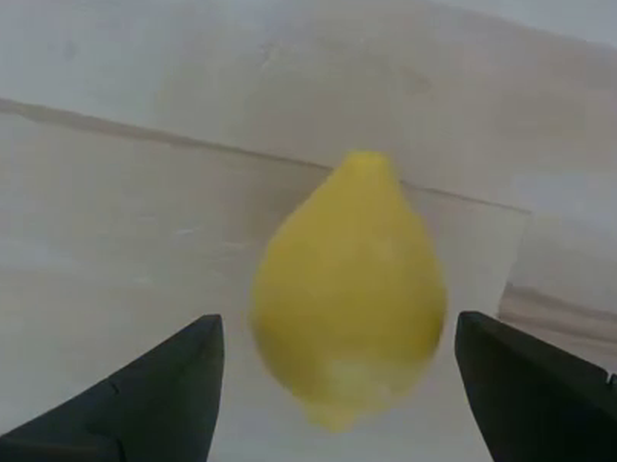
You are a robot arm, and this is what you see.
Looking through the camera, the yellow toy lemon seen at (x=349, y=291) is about 4 in away.
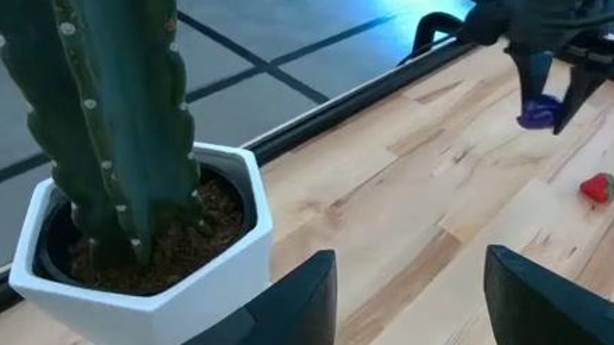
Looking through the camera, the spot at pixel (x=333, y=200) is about 19 in away.
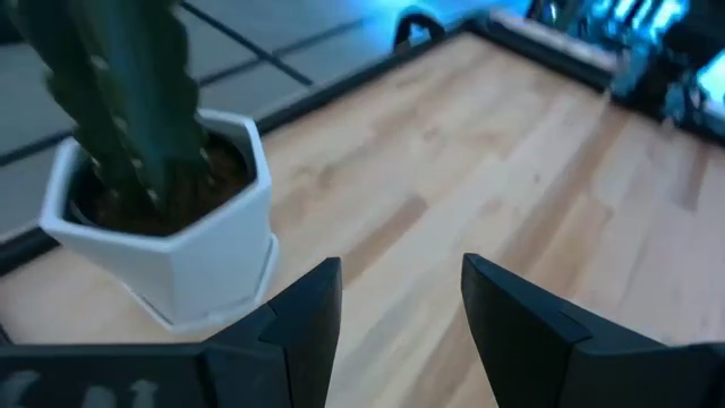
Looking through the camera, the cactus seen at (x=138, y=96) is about 7 in away.
